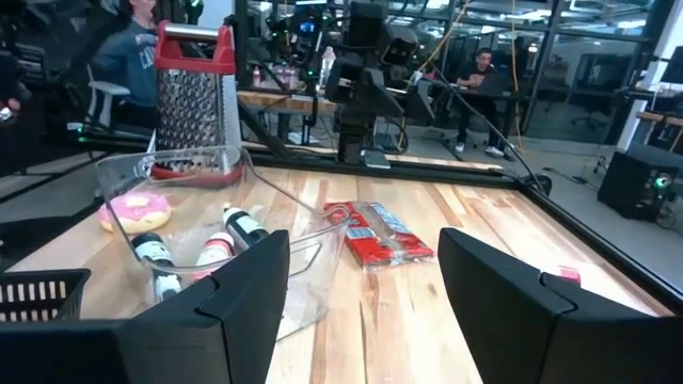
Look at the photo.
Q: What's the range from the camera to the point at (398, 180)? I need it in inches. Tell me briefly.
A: Roughly 28.6 inches from the viewpoint.
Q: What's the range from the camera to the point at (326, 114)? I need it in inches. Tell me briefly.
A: Roughly 66.2 inches from the viewpoint.
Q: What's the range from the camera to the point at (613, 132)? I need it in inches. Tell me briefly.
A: Roughly 179.0 inches from the viewpoint.
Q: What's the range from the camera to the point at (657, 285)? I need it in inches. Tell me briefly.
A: Roughly 16.6 inches from the viewpoint.
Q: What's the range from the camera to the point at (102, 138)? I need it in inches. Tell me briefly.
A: Roughly 29.3 inches from the viewpoint.
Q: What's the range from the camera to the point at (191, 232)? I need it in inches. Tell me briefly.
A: Roughly 18.0 inches from the viewpoint.
